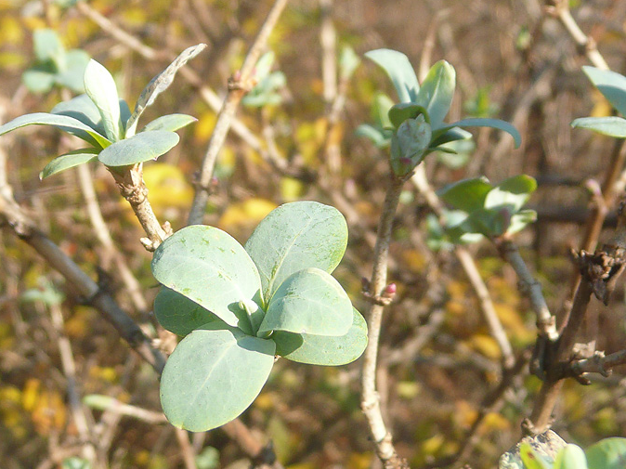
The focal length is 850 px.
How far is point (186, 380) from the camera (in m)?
0.159
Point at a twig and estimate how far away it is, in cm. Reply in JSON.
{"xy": [370, 361], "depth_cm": 20.1}
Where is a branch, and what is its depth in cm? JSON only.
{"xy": [249, 68], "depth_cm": 22.1}
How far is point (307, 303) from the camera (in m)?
0.158
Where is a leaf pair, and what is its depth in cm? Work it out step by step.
Position in the image: (251, 309)
Edge pixels: (162, 398), (342, 218)
Apparent size = √((342 − 162)² + (398 − 218)²) = 255 px
True size ≈ 5.0 cm
Distance = focal length × true size ÷ apparent size = 850 × 5.0 ÷ 255 = 16.7 cm
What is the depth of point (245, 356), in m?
0.162
